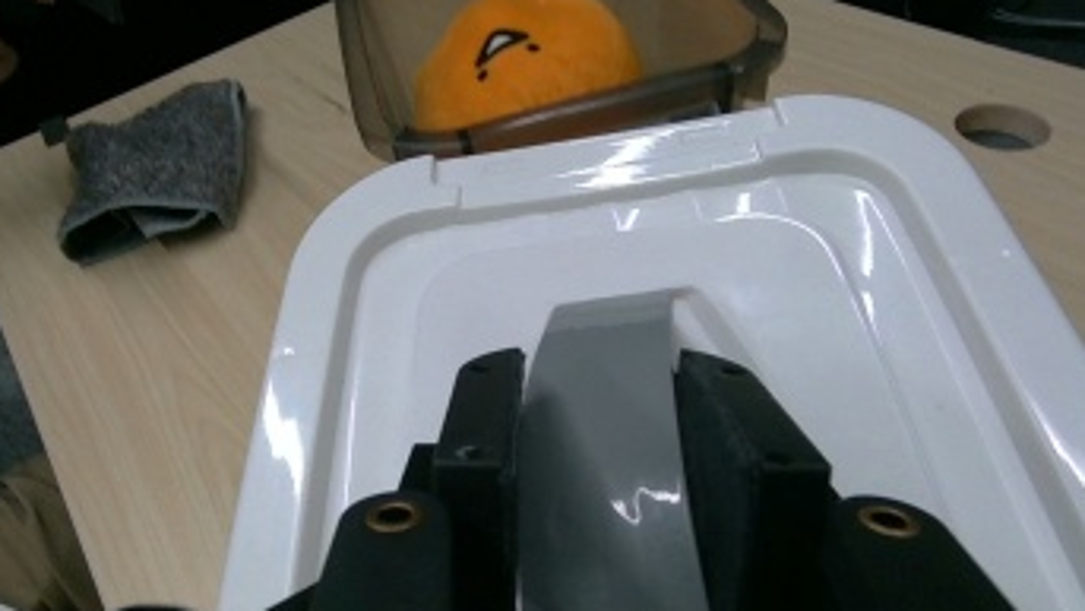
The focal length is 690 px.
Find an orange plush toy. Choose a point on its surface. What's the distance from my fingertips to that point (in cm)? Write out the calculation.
Where the fingertips would meet: at (585, 394), depth: about 11.2 cm
Orange plush toy: at (533, 49), depth: about 31.4 cm
Ahead = object depth - fingertip depth = 31.4 - 11.2 = 20.2 cm
Right of the fingertips: about -0.8 cm
Down from the fingertips: about -14.6 cm
Straight-line distance = sqrt(ahead^2 + right^2 + down^2) = sqrt(20.2^2 + (-0.8)^2 + (-14.6)^2) = 24.9 cm
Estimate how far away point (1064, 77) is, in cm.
42.3
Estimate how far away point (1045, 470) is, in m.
0.10
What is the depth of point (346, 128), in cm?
50.2
